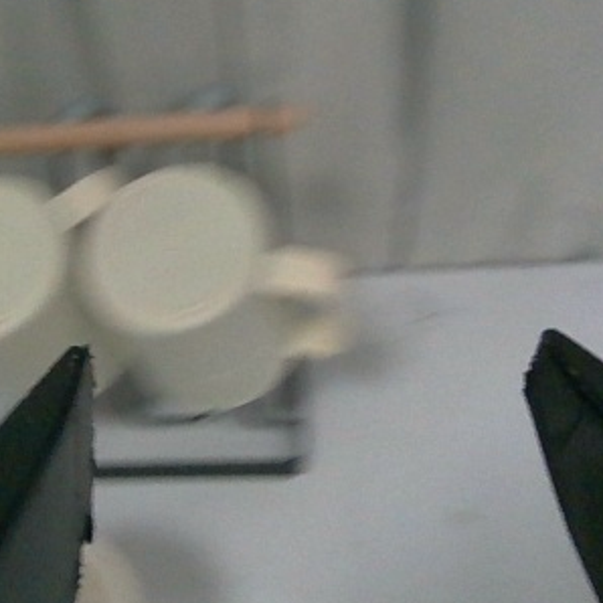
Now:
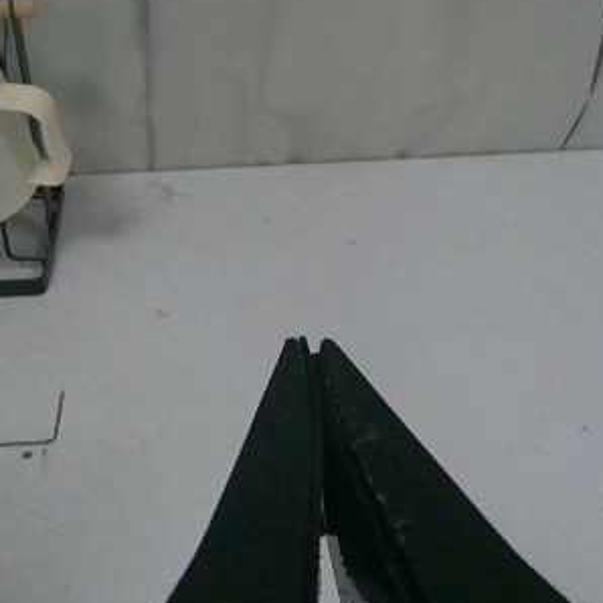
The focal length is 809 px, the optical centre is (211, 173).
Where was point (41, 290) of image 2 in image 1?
[297, 470]
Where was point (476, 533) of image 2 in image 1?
on the gripper
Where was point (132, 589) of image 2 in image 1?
out of view
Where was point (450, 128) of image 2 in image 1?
out of view
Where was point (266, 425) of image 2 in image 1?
on the gripper
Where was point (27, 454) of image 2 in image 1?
out of view
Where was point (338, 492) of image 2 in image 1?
on the gripper
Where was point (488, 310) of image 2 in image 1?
out of view
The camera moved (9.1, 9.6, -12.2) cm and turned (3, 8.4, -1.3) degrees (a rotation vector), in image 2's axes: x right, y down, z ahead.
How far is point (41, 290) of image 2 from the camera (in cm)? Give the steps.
Match in image 1: (297, 470)
Lens distortion: small
Without the rotation = (297, 470) rotated by (-3, -8.4, 1.3) degrees = (171, 518)
Parallax in y = 518 - 290 = 228 px
Pixels from centre = 518 - 173 = 345 px
Depth = (focal length × move down - pixels from centre × move ahead) / parallax = (809 × 9.6 - 345 × (-12.2)) / 228 = (7766.4 - (-4209)) / 228 = 11975.4 / 228 = 52.5 cm
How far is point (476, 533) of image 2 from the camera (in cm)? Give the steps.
Match in image 1: it moves with the camera, so can't triangulate
Estimated depth ≈ 6.6 cm
